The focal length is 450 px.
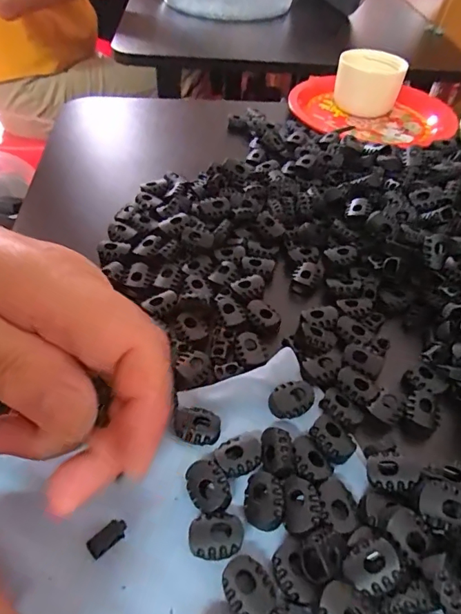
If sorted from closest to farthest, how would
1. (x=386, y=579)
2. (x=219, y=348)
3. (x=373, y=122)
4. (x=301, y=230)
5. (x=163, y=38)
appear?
(x=386, y=579) < (x=219, y=348) < (x=301, y=230) < (x=373, y=122) < (x=163, y=38)

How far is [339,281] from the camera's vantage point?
28.3cm

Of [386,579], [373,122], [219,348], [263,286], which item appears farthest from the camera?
[373,122]

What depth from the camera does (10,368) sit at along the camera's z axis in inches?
5.33

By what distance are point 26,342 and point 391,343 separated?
19.2cm

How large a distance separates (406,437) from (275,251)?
141mm

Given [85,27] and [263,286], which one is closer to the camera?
[263,286]

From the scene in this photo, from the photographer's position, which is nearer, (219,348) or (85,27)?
(219,348)

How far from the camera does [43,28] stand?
0.805 m

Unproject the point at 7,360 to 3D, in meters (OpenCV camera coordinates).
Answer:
(-0.068, 0.016, 0.136)

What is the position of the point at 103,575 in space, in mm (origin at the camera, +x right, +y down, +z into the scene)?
(-49, 103, 173)

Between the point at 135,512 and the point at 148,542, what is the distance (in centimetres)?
1.3

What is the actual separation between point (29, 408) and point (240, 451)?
99 millimetres

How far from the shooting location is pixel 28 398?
0.134 m

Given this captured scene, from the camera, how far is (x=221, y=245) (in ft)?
0.979

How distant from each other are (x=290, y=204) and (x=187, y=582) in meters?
0.244

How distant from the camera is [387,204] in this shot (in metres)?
0.306

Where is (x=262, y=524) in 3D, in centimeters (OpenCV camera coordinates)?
(1.3, 9.1, 18.7)

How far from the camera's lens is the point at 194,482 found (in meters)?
0.193

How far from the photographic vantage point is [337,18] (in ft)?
2.458

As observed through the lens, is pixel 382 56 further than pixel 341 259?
Yes

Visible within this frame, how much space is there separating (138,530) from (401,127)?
0.452 meters

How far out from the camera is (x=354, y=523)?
0.602ft
